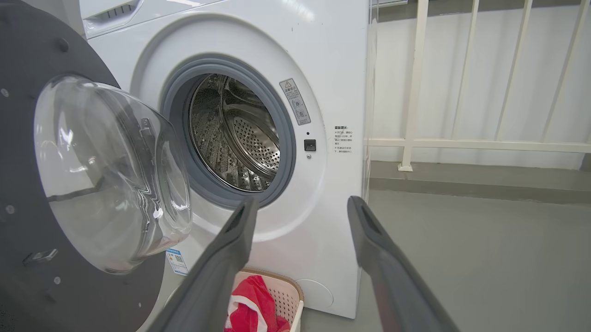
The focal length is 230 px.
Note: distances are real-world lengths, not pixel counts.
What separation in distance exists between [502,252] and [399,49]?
3.175ft

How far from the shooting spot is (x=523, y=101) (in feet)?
3.310

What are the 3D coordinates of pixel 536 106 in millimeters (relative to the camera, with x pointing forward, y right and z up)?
(998, 1122, 367)

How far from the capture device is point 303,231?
0.488m

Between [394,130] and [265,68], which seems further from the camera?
[394,130]

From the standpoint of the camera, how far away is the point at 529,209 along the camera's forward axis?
0.935 m

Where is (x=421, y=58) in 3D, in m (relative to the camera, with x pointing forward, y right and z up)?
(0.994, 0.563, 0.568)

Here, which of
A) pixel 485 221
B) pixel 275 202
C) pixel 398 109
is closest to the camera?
pixel 275 202

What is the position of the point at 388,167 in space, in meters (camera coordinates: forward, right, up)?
(1.283, 0.531, 0.101)

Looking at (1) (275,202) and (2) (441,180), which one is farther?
(2) (441,180)

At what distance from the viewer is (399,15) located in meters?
1.026

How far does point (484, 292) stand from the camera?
617 mm

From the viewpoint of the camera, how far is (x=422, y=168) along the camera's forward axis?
1.248m

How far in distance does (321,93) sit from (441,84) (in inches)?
41.70

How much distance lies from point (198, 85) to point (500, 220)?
46.31 inches

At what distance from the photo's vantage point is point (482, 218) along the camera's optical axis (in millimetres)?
913

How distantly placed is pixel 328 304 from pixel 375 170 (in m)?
0.872

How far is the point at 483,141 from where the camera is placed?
1083 millimetres

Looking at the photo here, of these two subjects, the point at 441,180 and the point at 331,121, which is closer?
the point at 331,121

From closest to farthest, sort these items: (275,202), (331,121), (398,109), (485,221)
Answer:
(331,121) → (275,202) → (485,221) → (398,109)

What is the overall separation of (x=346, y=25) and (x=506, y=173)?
1276mm

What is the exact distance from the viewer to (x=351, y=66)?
1.083ft

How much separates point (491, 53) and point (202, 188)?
1343 millimetres
